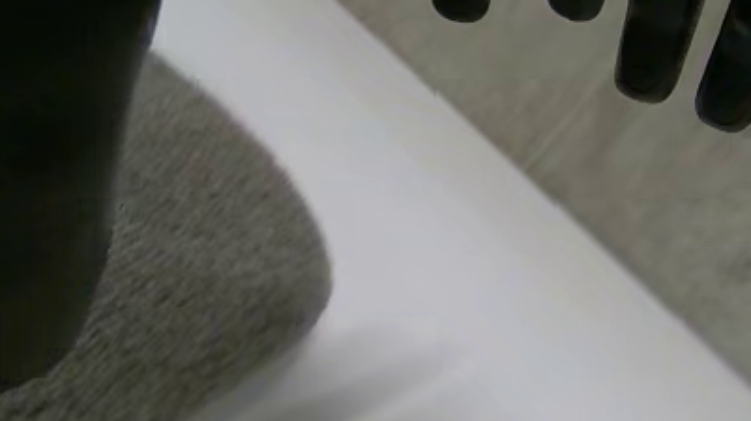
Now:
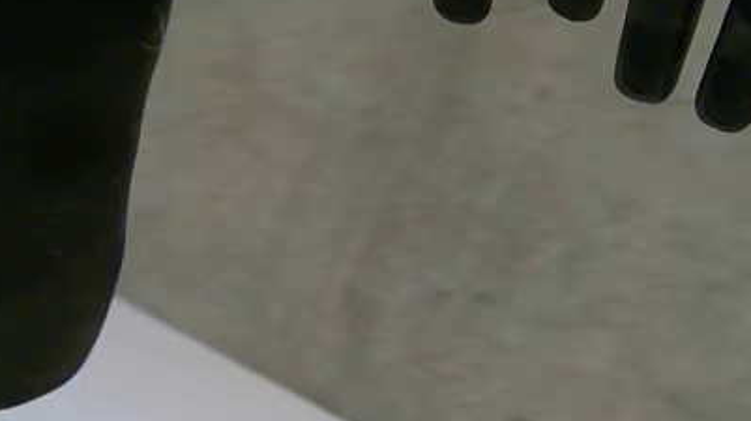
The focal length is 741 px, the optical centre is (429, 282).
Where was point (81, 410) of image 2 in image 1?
[342, 116]
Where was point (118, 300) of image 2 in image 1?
[376, 39]
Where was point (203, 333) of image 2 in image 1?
[448, 92]
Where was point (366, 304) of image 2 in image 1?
[624, 99]
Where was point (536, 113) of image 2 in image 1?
out of view
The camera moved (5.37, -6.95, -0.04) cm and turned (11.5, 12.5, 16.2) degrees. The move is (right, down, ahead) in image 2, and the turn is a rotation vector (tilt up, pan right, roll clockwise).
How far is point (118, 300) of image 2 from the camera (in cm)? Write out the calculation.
In image 1: (376, 39)
Lens distortion: small
Corrected for the turn = (376, 39) rotated by (-11.5, -12.5, -16.2) degrees = (169, 234)
Parallax in y = 234 - 300 = -66 px
Pixels from centre = 234 - 282 = -48 px
Depth = (focal length * move down - pixels from centre * move ahead) / parallax = (741 * (-6.95) - (-48) * (-0.04)) / (-66) = (-5149.95 - 1.92) / (-66) = -5151.87 / (-66) = 78.1 cm
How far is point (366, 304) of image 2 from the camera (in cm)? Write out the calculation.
In image 1: (624, 99)
Lens distortion: small
Corrected for the turn = (624, 99) rotated by (-11.5, -12.5, -16.2) degrees = (421, 231)
Parallax in y = 231 - 304 = -73 px
Pixels from centre = 231 - 282 = -51 px
Depth = (focal length * move down - pixels from centre * move ahead) / parallax = (741 * (-6.95) - (-51) * (-0.04)) / (-73) = (-5149.95 - 2.04) / (-73) = -5151.99 / (-73) = 70.6 cm
